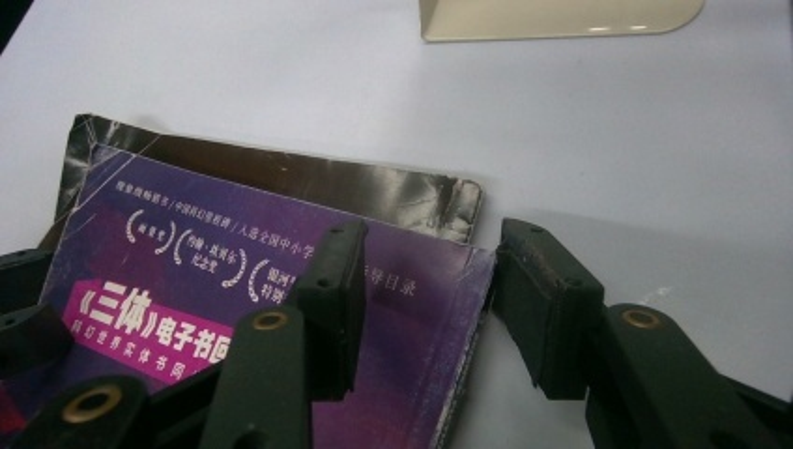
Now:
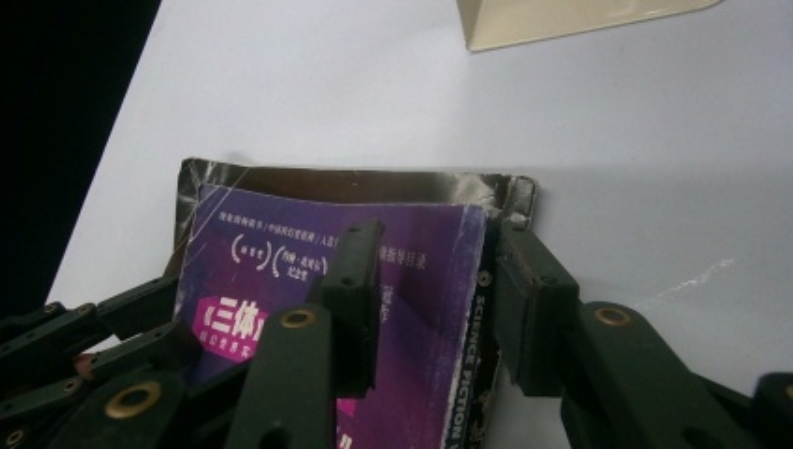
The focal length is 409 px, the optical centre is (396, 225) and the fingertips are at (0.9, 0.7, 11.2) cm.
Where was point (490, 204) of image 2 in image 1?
[434, 208]
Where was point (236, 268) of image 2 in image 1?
[129, 249]
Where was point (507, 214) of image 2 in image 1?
[449, 219]
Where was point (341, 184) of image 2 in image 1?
[268, 166]
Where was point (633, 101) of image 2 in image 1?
[586, 116]
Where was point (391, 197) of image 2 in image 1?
[322, 188]
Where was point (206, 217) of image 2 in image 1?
[99, 185]
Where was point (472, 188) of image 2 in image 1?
[416, 187]
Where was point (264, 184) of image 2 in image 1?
[176, 155]
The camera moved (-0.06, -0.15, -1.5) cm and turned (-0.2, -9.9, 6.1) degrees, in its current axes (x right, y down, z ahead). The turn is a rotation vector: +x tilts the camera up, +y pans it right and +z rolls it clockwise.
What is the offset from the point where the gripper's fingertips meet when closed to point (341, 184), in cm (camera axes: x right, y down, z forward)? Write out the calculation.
Match in image 1: (268, 166)
Lens distortion: small
Without the rotation = (268, 166) rotated by (0.2, 9.9, -6.1) degrees = (337, 177)
Shift in y = 177 - 184 = -7 px, too small to triangulate
Depth ≈ 17.4 cm
Right of the camera = (x - centre x) * depth / focal length = (341 - 396) * 17.4 / 409 = -2.3 cm
Down from the camera = (y - centre y) * depth / focal length = (184 - 225) * 17.4 / 409 = -1.7 cm
From the fingertips = (right, down, depth) - fingertips = (-2.3, -1.7, 17.4) - (0.9, 0.7, 11.2) = (-3.2, -2.4, 6.2) cm
Would the fingertips close on that exact spot? no
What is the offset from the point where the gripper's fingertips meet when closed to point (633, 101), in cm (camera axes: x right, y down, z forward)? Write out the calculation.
Match in image 1: (586, 116)
Lens distortion: small
Without the rotation = (586, 116) rotated by (0.2, 9.9, -6.1) degrees = (666, 78)
Shift in x = 666 - 633 = 33 px
Pixels from centre = 666 - 396 = 270 px
Depth = (focal length * move right - pixels from centre * move ahead) / shift = (409 * (-0.06) - 270 * (-1.5)) / 33 = (-24.54 - (-405)) / 33 = 380.46 / 33 = 11.5 cm
Right of the camera = (x - centre x) * depth / focal length = (633 - 396) * 11.5 / 409 = 6.7 cm
Down from the camera = (y - centre y) * depth / focal length = (101 - 225) * 11.5 / 409 = -3.5 cm
From the fingertips = (right, down, depth) - fingertips = (6.7, -3.5, 11.5) - (0.9, 0.7, 11.2) = (5.8, -4.2, 0.3) cm
Would the fingertips close on that exact spot? no
